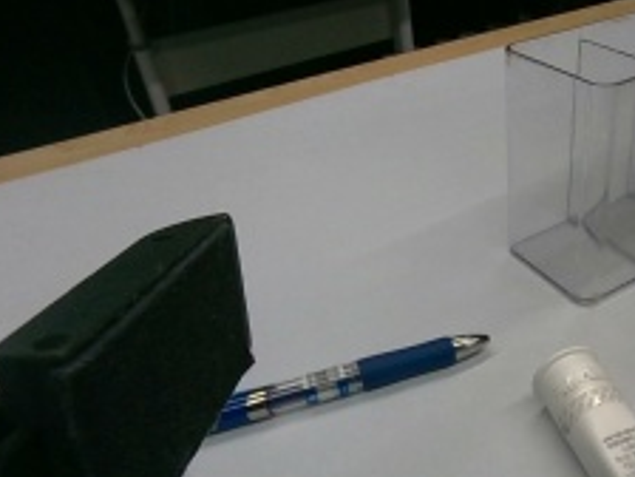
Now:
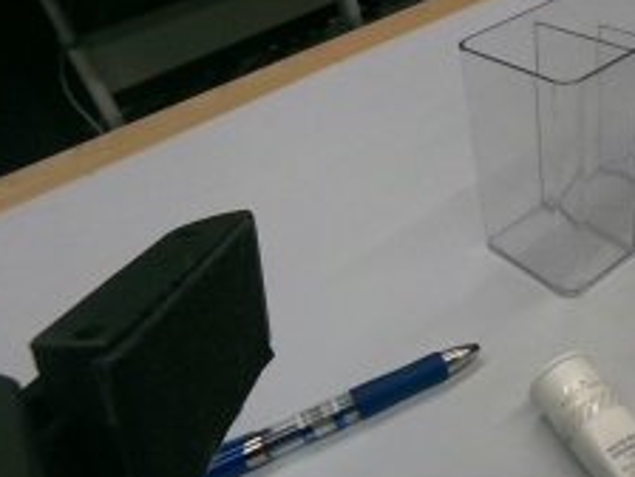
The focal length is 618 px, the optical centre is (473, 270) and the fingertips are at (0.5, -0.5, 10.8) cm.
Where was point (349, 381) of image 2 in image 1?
[357, 354]
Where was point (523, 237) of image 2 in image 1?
[545, 246]
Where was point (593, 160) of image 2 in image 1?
[620, 189]
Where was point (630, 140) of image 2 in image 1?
out of view
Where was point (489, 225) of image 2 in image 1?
[512, 233]
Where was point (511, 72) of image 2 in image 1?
[553, 75]
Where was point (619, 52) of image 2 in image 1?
out of view
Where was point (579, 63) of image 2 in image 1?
[620, 72]
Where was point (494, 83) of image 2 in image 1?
[535, 84]
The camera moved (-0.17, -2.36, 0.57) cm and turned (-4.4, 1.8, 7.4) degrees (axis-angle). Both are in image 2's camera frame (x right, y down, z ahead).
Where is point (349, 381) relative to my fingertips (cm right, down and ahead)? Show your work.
Match in image 1: (357, 354)
Lens distortion: small
Without the rotation = (357, 354) rotated by (4.4, -1.8, -7.4) degrees = (347, 322)
Shift in y = 322 - 381 = -59 px
Pixels from centre = 322 - 270 = 52 px
Depth = (focal length × move down - pixels from centre × move ahead) / shift = (618 × (-2.36) - 52 × 0.57) / (-59) = (-1458.48 - 29.64) / (-59) = -1488.12 / (-59) = 25.2 cm
Right of the camera = (x - centre x) × depth / focal length = (349 - 473) × 25.2 / 618 = -5.1 cm
Down from the camera = (y - centre y) × depth / focal length = (381 - 270) × 25.2 / 618 = 4.5 cm
From the fingertips = (right, down, depth) - fingertips = (-5.1, 4.5, 25.2) - (0.5, -0.5, 10.8) = (-5.6, 5.0, 14.4) cm
Would closing now pinch that exact spot? no
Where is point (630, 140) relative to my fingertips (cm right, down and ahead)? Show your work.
Match in image 1: out of view, so can't triangulate
Depth by eye ≈ 24.1 cm
Right of the camera = (x - centre x) × depth / focal length = (630 - 473) × 24.1 / 618 = 6.1 cm
Down from the camera = (y - centre y) × depth / focal length = (140 - 270) × 24.1 / 618 = -5.1 cm
From the fingertips = (right, down, depth) - fingertips = (6.1, -5.1, 24.1) - (0.5, -0.5, 10.8) = (5.6, -4.6, 13.3) cm
Would closing now pinch that exact spot? no
